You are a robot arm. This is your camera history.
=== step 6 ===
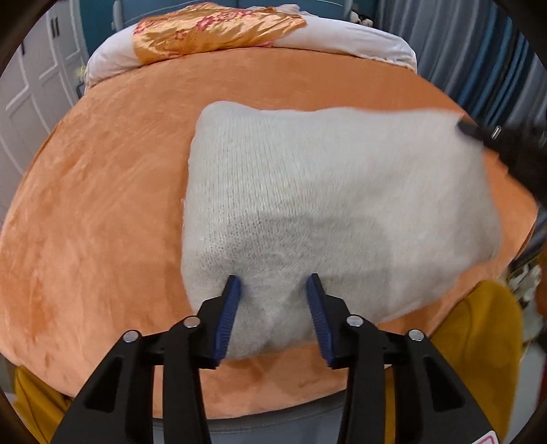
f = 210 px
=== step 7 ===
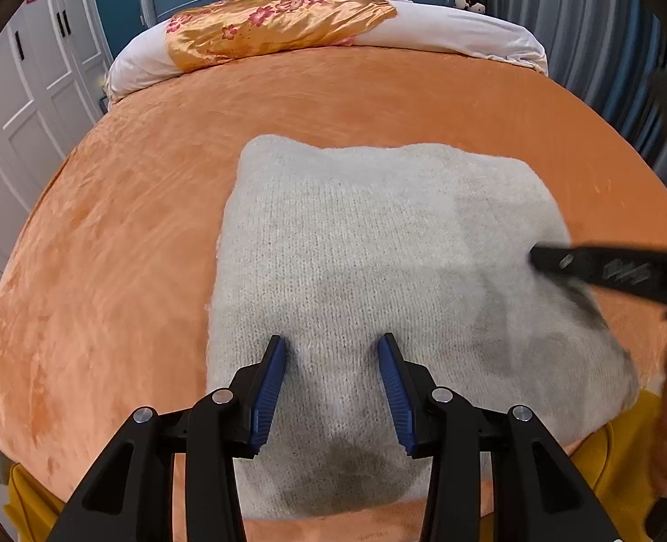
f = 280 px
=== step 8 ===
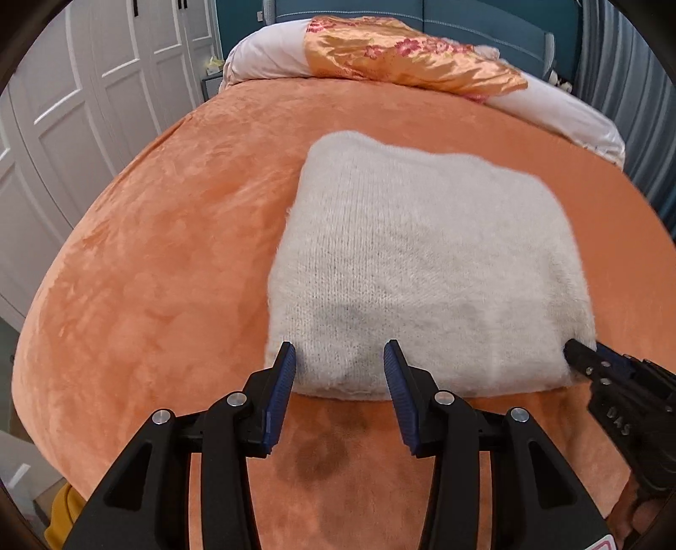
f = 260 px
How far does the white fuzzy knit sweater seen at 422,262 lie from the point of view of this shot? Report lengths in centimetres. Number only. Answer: 13.9
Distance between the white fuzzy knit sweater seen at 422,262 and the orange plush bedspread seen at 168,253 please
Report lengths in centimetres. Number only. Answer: 23.6
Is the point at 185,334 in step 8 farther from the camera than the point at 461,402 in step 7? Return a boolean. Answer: true
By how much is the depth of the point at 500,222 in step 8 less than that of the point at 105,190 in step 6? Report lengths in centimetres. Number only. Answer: 6.1
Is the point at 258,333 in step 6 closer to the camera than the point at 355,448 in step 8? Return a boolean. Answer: true
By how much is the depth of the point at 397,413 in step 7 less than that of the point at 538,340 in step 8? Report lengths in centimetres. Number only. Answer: 4.3
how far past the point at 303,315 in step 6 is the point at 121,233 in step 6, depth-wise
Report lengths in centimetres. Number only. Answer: 7.6
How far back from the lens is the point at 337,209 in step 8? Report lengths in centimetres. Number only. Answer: 15.2
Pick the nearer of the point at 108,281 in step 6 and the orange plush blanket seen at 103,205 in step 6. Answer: point at 108,281 in step 6
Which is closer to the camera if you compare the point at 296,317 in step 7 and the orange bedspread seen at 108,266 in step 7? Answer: point at 296,317 in step 7
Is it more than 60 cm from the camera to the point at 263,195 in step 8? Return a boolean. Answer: false
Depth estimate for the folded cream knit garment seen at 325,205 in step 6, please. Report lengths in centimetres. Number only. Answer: 12.9
